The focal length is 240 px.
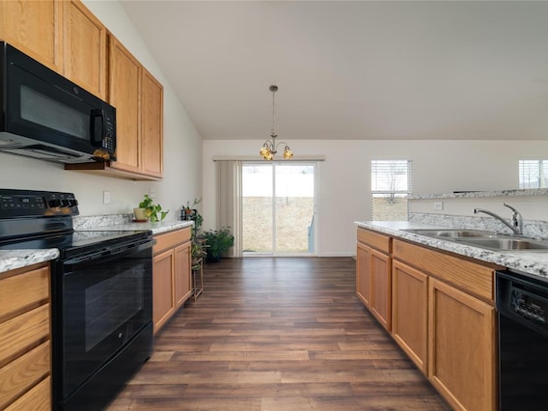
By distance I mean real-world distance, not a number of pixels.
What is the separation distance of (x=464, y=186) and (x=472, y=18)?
345 centimetres

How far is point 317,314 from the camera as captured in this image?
7.80ft

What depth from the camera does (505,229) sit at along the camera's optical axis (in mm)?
1608

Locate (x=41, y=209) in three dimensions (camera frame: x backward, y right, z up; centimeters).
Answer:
(-143, -139, -2)

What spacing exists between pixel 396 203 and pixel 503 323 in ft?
14.4

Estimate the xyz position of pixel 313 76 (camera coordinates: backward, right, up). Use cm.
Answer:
(-335, 54, 179)

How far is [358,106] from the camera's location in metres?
3.97

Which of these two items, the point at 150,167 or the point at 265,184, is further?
the point at 265,184

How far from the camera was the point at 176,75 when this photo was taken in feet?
10.8

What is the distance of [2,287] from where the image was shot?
79 cm

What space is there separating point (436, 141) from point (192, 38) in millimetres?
4838

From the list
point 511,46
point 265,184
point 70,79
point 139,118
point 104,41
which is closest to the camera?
point 70,79

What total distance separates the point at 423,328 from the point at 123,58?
2.77m

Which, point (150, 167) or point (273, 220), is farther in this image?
point (273, 220)

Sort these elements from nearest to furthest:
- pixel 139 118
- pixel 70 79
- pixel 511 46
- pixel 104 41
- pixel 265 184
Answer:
pixel 70 79
pixel 104 41
pixel 139 118
pixel 511 46
pixel 265 184

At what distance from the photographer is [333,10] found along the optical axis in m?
2.49

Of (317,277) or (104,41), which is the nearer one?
(104,41)

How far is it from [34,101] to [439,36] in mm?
3745

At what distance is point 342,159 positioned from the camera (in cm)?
492

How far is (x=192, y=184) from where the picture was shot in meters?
4.23

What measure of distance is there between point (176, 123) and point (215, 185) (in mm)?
1564

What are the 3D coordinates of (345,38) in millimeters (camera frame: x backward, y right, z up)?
(-2797, 828, 1937)

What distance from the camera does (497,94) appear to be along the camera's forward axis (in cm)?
375
